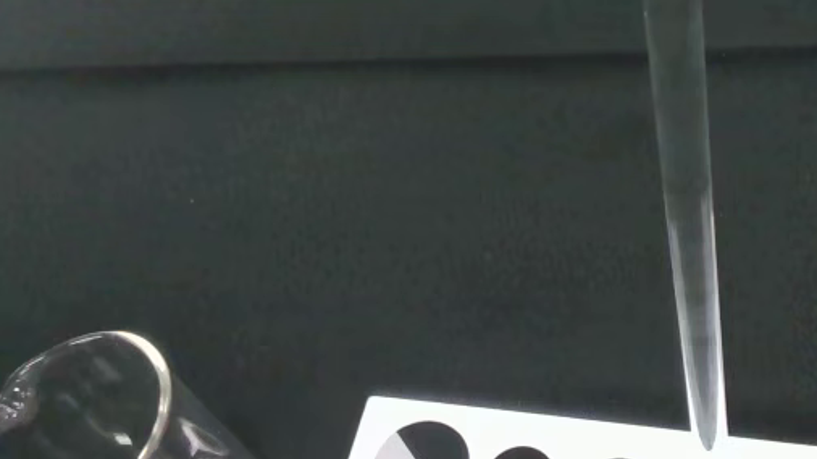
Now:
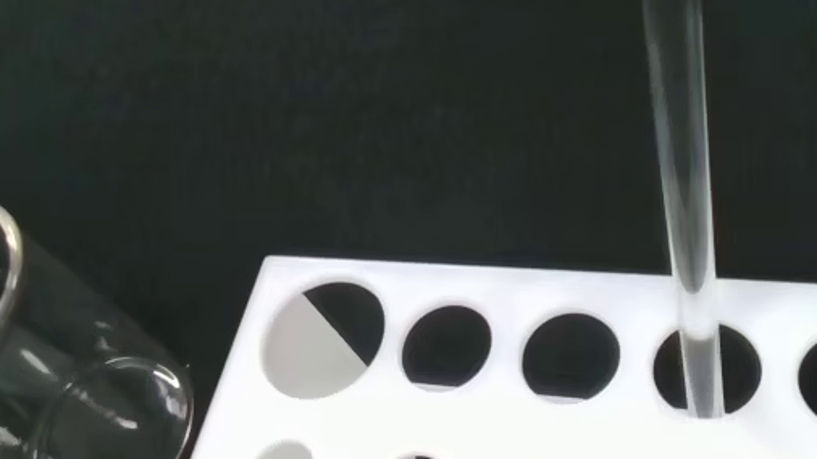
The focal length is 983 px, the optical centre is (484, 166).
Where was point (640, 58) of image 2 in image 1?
[659, 217]
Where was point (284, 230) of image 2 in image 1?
[350, 353]
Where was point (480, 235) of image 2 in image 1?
[522, 367]
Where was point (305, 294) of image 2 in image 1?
[399, 432]
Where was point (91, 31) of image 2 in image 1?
[175, 162]
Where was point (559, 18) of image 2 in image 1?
[589, 176]
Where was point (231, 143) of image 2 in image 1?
[302, 271]
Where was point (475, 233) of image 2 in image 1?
[517, 365]
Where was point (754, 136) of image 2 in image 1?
[756, 292]
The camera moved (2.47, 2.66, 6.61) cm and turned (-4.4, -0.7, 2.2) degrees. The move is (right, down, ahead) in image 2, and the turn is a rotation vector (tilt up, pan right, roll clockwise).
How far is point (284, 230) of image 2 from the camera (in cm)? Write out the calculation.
Match in image 1: (350, 353)
Lens distortion: small
With the camera's turn undone = (350, 353) rotated by (4.4, 0.7, -2.2) degrees = (369, 280)
Disparity in x = 369 - 284 = 85 px
Pixels from centre = 369 - 484 = -115 px
Depth = (focal length · move right - pixels from centre · move ahead) / disparity = (983 · 2.47 - (-115) · 6.61) / 85 = (2428.01 - (-760.15)) / 85 = 3188.16 / 85 = 37.5 cm
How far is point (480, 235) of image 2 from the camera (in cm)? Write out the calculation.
Match in image 1: (522, 367)
Lens distortion: small
With the camera's turn undone = (522, 367) rotated by (4.4, 0.7, -2.2) degrees = (540, 288)
Disparity in x = 540 - 480 = 60 px
Pixels from centre = 540 - 484 = 56 px
Depth = (focal length · move right - pixels from centre · move ahead) / disparity = (983 · 2.47 - 56 · 6.61) / 60 = (2428.01 - 370.16) / 60 = 2057.85 / 60 = 34.3 cm
